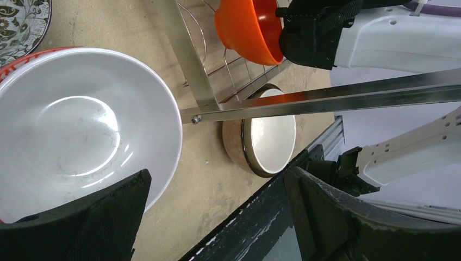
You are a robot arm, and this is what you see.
sideways alignment to the orange bowl at <247, 22>: Right 0.8 inches.
